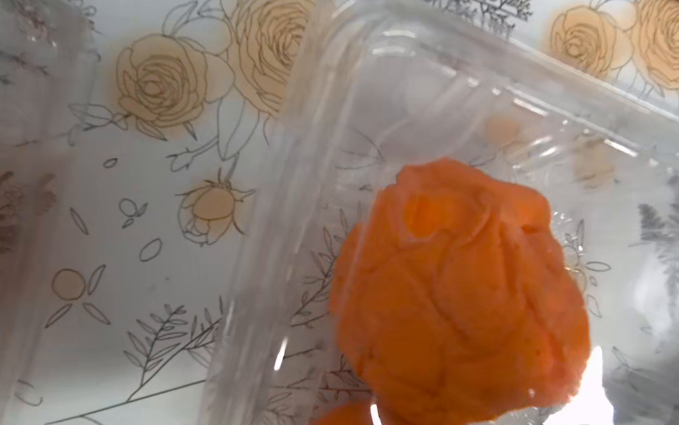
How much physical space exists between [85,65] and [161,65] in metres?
0.021

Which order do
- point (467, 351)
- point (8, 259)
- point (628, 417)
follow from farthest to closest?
point (628, 417) > point (8, 259) > point (467, 351)

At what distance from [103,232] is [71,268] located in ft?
0.046

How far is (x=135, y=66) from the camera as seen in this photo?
14.3 centimetres

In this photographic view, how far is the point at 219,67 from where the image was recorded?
145mm

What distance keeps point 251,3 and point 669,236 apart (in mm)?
173

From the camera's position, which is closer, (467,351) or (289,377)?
(467,351)

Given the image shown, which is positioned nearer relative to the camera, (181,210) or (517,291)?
(517,291)

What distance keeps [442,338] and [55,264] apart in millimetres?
118

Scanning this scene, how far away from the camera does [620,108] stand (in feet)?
0.524

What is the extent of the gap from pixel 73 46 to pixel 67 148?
28mm

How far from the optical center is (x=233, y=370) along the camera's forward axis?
144 millimetres

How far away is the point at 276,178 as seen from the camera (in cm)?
14.6

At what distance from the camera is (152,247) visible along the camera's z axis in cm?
14.2

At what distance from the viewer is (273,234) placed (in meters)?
0.146

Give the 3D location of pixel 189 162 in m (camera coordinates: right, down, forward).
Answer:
(-0.047, -0.014, 0.144)

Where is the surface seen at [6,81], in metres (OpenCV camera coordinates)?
(-0.096, -0.035, 0.139)

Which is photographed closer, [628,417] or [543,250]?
[543,250]

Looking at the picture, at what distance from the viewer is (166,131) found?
5.64 inches

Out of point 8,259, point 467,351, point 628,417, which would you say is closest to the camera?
point 467,351

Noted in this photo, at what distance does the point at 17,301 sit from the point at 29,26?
0.076 metres

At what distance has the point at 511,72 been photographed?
155 mm

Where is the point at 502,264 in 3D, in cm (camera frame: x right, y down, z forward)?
(4.1, 1.2, 10.5)
